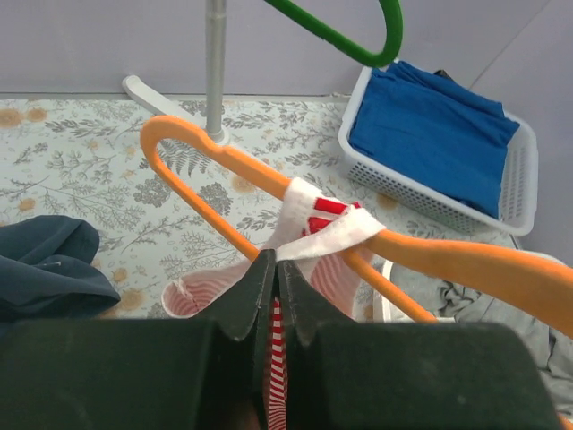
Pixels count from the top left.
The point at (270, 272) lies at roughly 116 mm from the camera.
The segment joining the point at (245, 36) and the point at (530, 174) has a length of 547 mm.
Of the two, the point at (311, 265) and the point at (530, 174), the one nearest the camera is the point at (311, 265).
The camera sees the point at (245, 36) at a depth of 587 mm.
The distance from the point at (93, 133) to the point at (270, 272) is 573 mm.
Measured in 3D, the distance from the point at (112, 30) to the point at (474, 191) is 628 mm.
